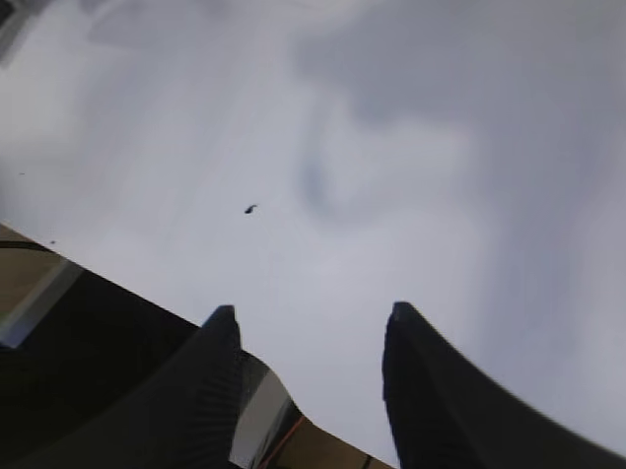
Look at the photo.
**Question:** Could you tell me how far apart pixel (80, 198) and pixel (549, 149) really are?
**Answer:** 28.8 cm

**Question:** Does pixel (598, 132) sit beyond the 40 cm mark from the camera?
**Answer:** no

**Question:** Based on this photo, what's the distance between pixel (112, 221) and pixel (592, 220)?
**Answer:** 29.1 cm

